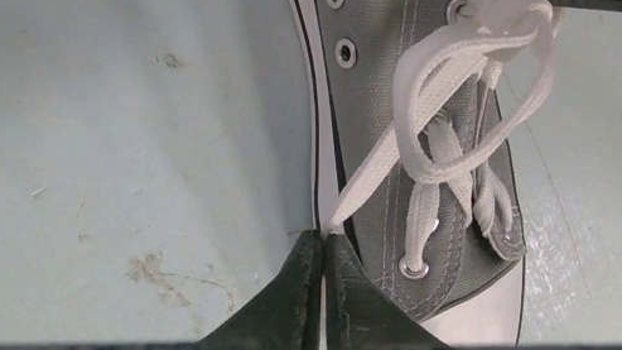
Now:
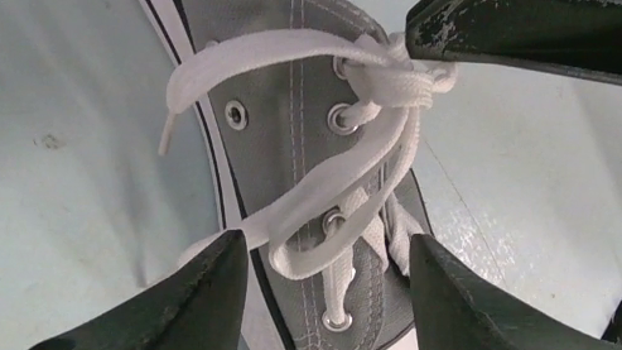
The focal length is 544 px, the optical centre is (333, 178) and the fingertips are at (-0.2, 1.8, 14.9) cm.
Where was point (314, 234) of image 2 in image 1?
[402, 178]
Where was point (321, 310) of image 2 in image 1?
[399, 255]
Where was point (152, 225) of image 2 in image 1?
[248, 152]
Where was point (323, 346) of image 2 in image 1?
[396, 291]
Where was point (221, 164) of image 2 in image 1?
[322, 105]
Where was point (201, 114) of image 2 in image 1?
[309, 54]
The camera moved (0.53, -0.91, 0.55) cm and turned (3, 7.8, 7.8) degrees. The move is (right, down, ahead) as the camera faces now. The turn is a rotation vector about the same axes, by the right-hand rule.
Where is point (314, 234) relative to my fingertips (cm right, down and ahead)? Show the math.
Same point in image 1: (402, 178)
Lens distortion: small
Without the rotation = (402, 178) rotated by (-3, -7.8, -7.8) degrees = (329, 202)
Parallax in y = 202 - 234 = -32 px
Pixels from centre = 202 - 178 = 24 px
Depth = (focal length * move down - pixels from centre * move ahead) / parallax = (544 * (-0.91) - 24 * 0.55) / (-32) = (-495.04 - 13.2) / (-32) = -508.24 / (-32) = 15.9 cm
Right of the camera = (x - centre x) * depth / focal length = (314 - 333) * 15.9 / 544 = -0.6 cm
Down from the camera = (y - centre y) * depth / focal length = (234 - 178) * 15.9 / 544 = 1.6 cm
From the fingertips = (right, down, depth) - fingertips = (-0.6, 1.6, 15.9) - (-0.2, 1.8, 14.9) = (-0.4, -0.2, 1.0) cm
Is that point where the fingertips would close? maybe
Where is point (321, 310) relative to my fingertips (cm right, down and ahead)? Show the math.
Same point in image 1: (399, 255)
Lens distortion: small
Without the rotation = (399, 255) rotated by (-3, -7.8, -7.8) degrees = (337, 279)
Parallax in y = 279 - 310 = -31 px
Pixels from centre = 279 - 178 = 101 px
Depth = (focal length * move down - pixels from centre * move ahead) / parallax = (544 * (-0.91) - 101 * 0.55) / (-31) = (-495.04 - 55.55) / (-31) = -550.59 / (-31) = 17.8 cm
Right of the camera = (x - centre x) * depth / focal length = (321 - 333) * 17.8 / 544 = -0.4 cm
Down from the camera = (y - centre y) * depth / focal length = (310 - 178) * 17.8 / 544 = 4.3 cm
From the fingertips = (right, down, depth) - fingertips = (-0.4, 4.3, 17.8) - (-0.2, 1.8, 14.9) = (-0.2, 2.5, 2.9) cm
Is that point where the fingertips would close? no
